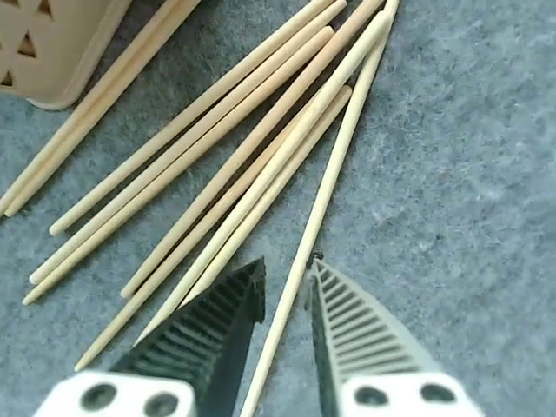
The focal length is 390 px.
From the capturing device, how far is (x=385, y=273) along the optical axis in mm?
160

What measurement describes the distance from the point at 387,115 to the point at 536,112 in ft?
0.169

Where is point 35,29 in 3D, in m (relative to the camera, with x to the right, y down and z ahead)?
(-0.088, -0.065, 0.142)

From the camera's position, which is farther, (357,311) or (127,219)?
(127,219)

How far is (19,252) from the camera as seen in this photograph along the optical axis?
7.87 inches

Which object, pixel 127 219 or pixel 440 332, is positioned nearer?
pixel 440 332

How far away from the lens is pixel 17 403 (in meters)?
0.214

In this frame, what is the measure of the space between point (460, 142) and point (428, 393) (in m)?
0.103

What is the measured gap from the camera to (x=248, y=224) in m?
0.168

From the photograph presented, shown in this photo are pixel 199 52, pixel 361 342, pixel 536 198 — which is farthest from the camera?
pixel 199 52

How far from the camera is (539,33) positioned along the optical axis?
138 millimetres

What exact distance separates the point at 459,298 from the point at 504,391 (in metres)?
0.042

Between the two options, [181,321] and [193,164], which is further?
[193,164]

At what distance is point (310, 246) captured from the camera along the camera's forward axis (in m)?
0.164

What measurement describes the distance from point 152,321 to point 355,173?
116mm

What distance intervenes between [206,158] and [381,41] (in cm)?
8.5

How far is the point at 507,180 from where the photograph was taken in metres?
0.146

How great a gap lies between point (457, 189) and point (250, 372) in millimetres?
118

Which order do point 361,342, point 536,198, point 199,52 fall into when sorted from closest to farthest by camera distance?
point 361,342
point 536,198
point 199,52

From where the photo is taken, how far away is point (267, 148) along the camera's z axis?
0.163m

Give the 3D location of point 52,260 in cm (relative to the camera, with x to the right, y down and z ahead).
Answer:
(-10.9, 2.5, 19.0)

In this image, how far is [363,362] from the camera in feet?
0.273

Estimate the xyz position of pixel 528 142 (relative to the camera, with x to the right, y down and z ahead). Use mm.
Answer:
(91, -24, 143)
